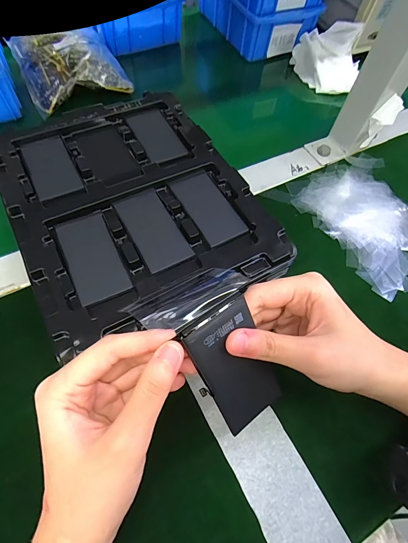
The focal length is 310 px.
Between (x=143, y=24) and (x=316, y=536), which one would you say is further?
(x=143, y=24)

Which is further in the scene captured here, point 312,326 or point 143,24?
point 143,24

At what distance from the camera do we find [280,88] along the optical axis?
0.589m

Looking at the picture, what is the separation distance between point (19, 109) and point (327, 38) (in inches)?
18.57

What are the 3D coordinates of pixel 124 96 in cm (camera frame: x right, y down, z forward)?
(-11.5, -25.3, 44.5)

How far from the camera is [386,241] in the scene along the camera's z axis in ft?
1.117

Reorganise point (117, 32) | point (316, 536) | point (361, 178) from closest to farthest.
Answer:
point (316, 536) < point (361, 178) < point (117, 32)

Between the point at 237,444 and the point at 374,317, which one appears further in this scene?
the point at 374,317

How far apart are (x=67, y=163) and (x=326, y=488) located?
37.4 cm

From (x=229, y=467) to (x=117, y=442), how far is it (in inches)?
4.89

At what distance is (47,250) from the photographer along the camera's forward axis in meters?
0.268

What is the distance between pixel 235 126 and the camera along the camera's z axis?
619mm

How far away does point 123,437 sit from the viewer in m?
0.147

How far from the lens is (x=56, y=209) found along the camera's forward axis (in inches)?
11.42

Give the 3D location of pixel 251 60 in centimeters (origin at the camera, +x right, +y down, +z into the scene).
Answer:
(7.8, -34.8, 50.9)

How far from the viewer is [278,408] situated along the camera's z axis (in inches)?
10.04

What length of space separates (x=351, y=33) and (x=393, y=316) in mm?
444

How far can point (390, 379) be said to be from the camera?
0.187 metres

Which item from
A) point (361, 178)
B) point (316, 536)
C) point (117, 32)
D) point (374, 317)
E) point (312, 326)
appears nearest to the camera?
point (312, 326)

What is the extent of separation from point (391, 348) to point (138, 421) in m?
0.168

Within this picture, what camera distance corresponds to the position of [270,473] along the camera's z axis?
0.232 metres

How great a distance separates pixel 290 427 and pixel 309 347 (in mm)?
109

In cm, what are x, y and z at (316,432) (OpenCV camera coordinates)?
(9.2, 13.1, 25.0)
